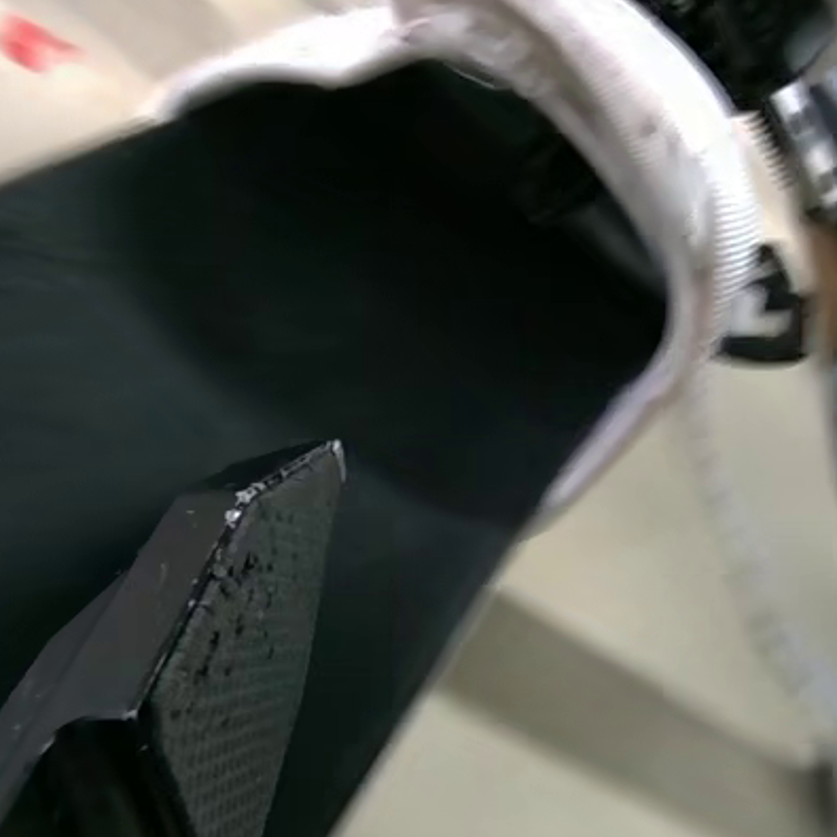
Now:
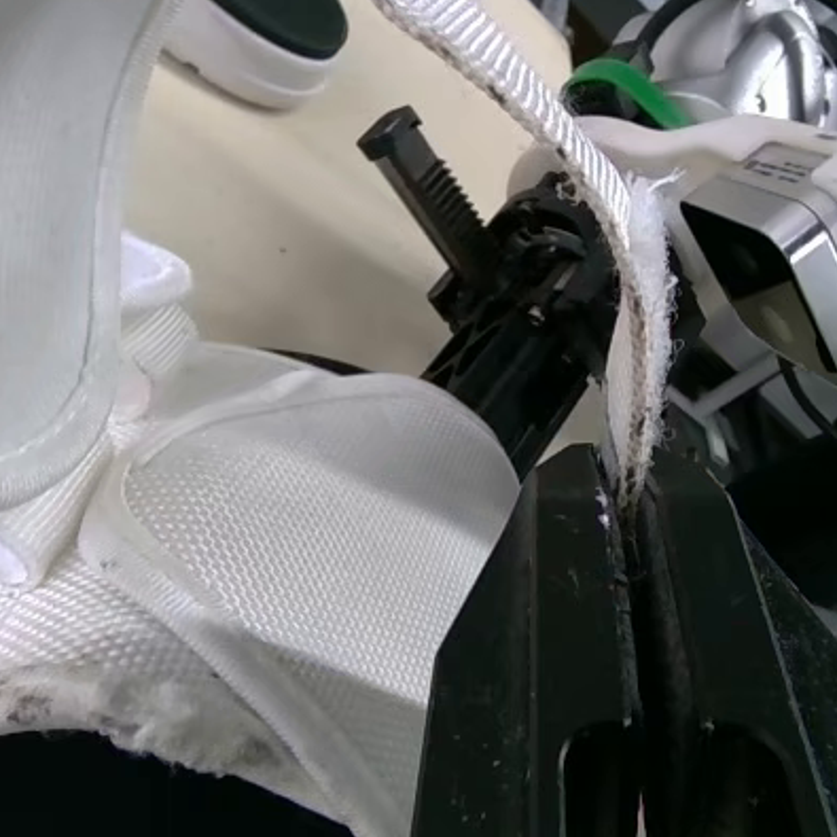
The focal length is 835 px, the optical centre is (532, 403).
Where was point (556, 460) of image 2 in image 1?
on the gripper
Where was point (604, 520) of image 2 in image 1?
on the gripper
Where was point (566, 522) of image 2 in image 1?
on the gripper
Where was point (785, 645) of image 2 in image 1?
on the gripper
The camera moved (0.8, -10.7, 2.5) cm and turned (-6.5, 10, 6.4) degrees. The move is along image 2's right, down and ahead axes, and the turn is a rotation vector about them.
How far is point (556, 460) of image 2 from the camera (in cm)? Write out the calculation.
Same point in image 1: it moves with the camera, so can't triangulate
Depth by eye ≈ 8.2 cm
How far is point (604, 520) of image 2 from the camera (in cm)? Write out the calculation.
Same point in image 1: it moves with the camera, so can't triangulate
Depth by eye ≈ 7.3 cm
